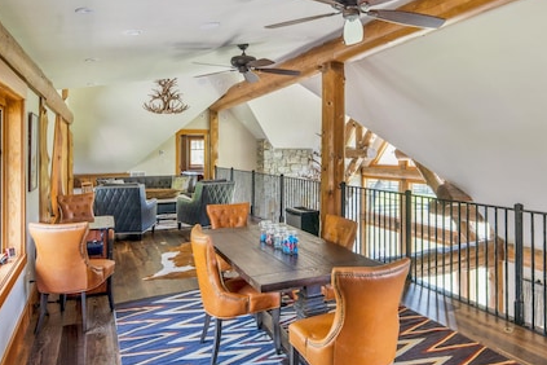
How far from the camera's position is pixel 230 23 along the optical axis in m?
4.02

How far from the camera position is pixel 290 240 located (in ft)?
10.6

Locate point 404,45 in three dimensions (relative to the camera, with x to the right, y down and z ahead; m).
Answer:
(1.33, -1.39, 4.55)

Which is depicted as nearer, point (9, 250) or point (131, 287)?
point (9, 250)

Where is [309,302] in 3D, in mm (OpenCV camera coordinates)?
(236, 770, 2867)

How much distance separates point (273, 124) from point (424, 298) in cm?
754

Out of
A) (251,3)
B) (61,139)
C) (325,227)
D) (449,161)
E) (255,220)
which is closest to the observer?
(251,3)

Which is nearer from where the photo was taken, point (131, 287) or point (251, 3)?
point (251, 3)

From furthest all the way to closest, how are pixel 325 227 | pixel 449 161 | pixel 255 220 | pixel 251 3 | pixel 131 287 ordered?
pixel 255 220
pixel 449 161
pixel 131 287
pixel 325 227
pixel 251 3

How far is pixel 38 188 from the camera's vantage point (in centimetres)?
512

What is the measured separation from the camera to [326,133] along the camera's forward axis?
5.57m

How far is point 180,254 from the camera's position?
6630 millimetres

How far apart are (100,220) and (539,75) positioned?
464cm

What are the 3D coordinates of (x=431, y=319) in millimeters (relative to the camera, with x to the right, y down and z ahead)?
(1370, 1184, 3773)

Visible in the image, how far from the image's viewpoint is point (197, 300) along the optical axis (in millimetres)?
4517

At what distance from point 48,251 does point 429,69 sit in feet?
12.7

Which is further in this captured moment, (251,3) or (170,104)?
(170,104)

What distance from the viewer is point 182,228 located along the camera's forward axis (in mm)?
8984

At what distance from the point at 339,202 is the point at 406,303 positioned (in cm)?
173

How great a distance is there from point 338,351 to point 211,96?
8962mm

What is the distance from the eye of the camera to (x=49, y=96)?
18.9ft

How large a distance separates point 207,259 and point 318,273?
757 mm

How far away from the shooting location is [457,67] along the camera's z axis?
426 cm
